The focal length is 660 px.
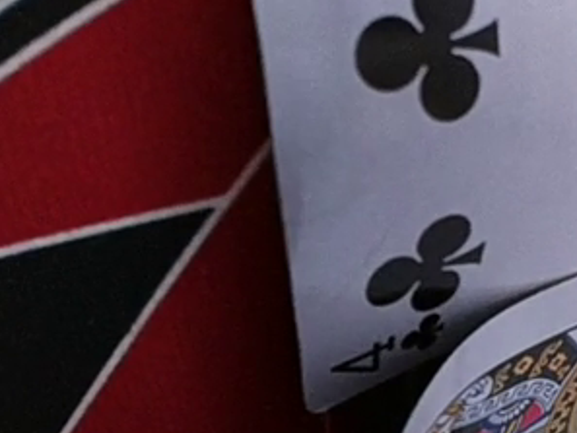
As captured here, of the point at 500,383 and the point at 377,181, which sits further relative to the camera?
the point at 500,383

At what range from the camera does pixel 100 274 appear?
6.6 centimetres

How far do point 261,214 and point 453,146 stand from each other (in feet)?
0.071

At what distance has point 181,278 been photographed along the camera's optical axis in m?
0.069

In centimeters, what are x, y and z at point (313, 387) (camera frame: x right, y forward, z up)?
(0.3, 7.8, -2.1)

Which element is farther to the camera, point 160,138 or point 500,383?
point 500,383

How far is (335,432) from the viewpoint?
0.087 meters

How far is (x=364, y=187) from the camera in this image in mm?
67

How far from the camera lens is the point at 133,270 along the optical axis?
0.067 metres

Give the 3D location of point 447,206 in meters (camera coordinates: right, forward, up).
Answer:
(0.018, 0.073, 0.001)

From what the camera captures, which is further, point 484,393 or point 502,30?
point 484,393

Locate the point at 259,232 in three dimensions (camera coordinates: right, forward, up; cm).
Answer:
(-0.3, 7.0, -0.2)

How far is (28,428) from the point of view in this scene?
0.235 ft

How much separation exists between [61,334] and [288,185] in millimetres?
29

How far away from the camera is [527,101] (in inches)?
2.78

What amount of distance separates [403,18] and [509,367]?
2.19 inches

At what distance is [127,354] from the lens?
0.071m

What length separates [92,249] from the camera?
0.065 m

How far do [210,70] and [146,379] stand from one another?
1.41 inches
